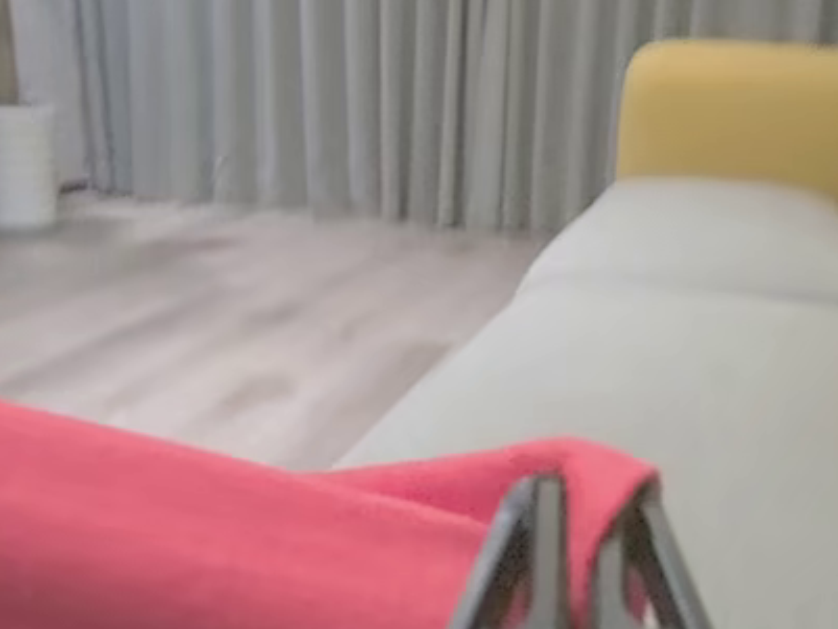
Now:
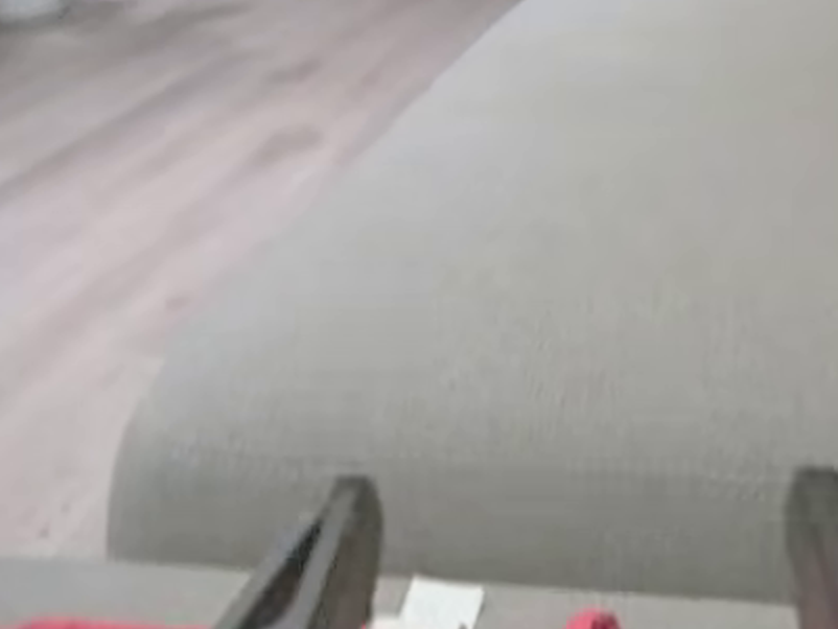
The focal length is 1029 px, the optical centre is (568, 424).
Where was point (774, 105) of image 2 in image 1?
[764, 477]
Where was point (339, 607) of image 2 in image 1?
on the gripper
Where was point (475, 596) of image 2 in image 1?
out of view
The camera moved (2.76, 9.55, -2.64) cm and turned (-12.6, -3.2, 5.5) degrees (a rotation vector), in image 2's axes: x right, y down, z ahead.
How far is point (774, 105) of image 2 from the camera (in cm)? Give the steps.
Same point in image 1: (764, 477)
Lens distortion: small
With the camera's turn undone = (764, 477) rotated by (12.6, 3.2, -5.5) degrees = (821, 226)
Disparity in y = 226 - 105 = 121 px
Pixels from centre = 226 - 424 = -198 px
Depth = (focal length * move down - pixels from centre * move ahead) / disparity = (1029 * 9.55 - (-198) * (-2.64)) / 121 = (9826.95 - 522.72) / 121 = 9304.23 / 121 = 76.9 cm
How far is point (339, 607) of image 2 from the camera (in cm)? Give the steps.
Same point in image 1: it moves with the camera, so can't triangulate
Estimated depth ~ 9.2 cm
